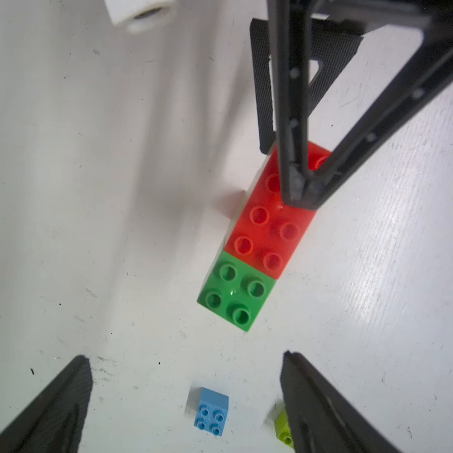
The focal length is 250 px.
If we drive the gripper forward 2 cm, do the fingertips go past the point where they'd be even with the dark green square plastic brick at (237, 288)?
No
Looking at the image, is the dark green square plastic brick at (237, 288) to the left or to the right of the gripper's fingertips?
Right
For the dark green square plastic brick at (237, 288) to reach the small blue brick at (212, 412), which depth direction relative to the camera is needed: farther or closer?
Farther
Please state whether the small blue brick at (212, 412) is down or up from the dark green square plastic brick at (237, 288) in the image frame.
Down
